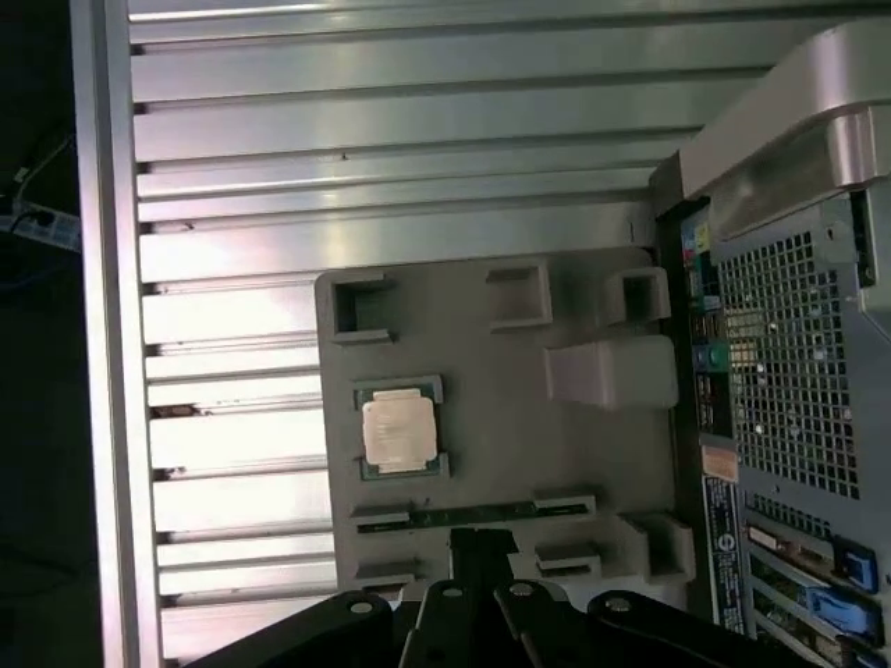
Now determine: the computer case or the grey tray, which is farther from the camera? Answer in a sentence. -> Of the computer case and the grey tray, the one with the larger depth is the grey tray.
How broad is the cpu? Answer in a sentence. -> The true width of the cpu is 4.4 cm.
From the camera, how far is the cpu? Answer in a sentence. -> In this image, the depth of the cpu is roughly 32.6 cm.
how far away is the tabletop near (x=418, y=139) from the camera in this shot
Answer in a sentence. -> The camera sees the tabletop at a depth of 35.2 cm.
